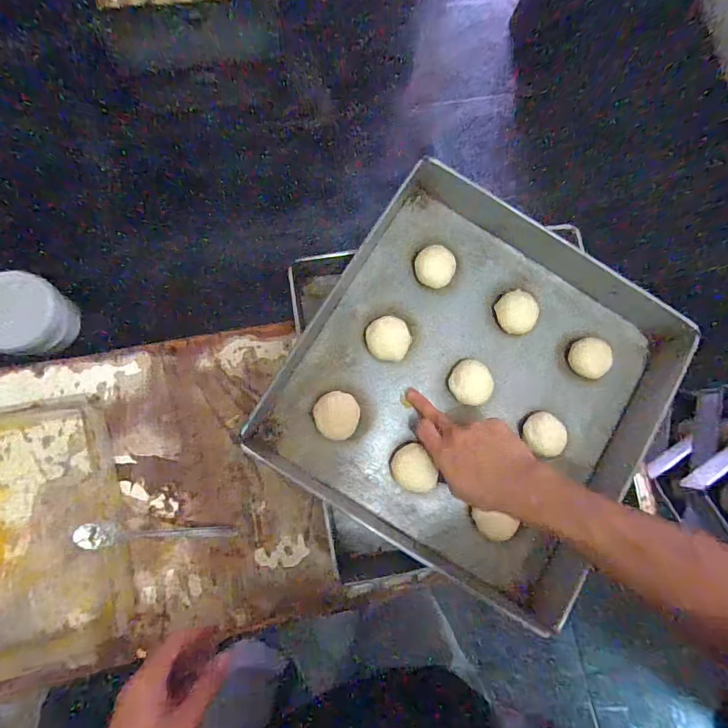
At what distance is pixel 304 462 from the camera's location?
0.525m

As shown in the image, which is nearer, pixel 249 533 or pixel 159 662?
pixel 159 662

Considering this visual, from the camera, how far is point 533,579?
494 millimetres

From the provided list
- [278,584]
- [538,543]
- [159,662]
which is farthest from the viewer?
[278,584]

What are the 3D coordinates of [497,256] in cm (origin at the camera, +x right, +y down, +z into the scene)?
(18.5, -15.0, 58.9)

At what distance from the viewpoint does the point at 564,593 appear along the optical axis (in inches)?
18.53

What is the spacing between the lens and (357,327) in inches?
21.65

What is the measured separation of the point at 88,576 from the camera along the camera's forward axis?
0.547m

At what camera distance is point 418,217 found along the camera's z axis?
0.574m

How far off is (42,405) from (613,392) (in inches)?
29.59

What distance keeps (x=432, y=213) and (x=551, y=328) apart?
0.224m

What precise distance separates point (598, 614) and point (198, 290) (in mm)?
621

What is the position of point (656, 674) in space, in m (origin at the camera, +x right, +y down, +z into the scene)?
(0.272, 0.289, 0.395)

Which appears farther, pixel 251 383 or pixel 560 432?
pixel 251 383

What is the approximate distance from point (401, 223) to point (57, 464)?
551 mm

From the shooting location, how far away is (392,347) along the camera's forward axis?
0.533 m

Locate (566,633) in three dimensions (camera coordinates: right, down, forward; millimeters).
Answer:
(218, 290, 457)

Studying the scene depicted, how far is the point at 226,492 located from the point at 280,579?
0.136 m

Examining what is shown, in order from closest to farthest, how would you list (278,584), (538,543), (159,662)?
(159,662) → (538,543) → (278,584)

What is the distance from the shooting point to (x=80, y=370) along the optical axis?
0.564 meters

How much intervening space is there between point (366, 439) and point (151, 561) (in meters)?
0.322

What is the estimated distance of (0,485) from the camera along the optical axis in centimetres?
54.1
